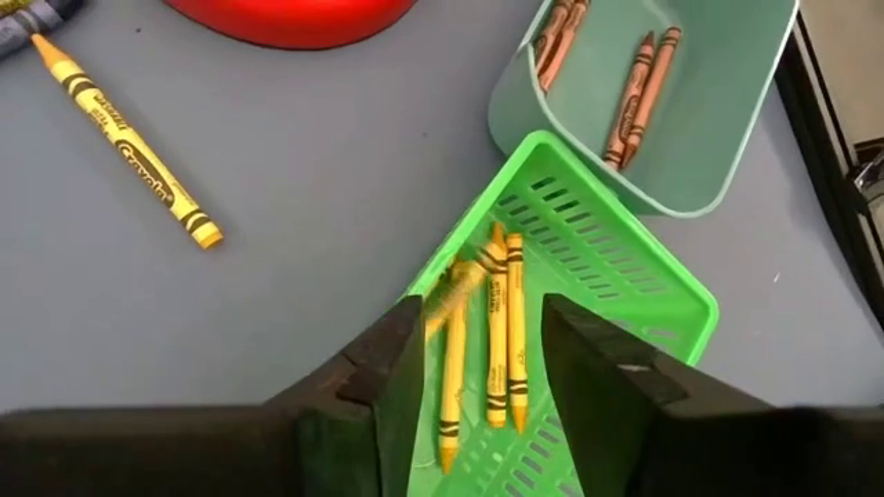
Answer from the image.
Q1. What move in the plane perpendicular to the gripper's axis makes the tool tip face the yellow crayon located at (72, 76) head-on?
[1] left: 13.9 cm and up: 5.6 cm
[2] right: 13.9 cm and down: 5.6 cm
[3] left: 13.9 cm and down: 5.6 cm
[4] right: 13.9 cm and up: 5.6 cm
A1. [1]

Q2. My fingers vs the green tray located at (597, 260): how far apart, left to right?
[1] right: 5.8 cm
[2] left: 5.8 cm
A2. [1]

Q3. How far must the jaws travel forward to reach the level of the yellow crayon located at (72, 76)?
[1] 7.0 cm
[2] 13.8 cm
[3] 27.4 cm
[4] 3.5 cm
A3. [1]

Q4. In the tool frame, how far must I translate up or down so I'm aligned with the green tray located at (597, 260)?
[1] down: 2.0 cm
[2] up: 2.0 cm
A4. [1]

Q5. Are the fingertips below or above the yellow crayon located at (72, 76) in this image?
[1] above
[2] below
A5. [2]

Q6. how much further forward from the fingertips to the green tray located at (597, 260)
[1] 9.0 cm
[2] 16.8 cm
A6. [1]

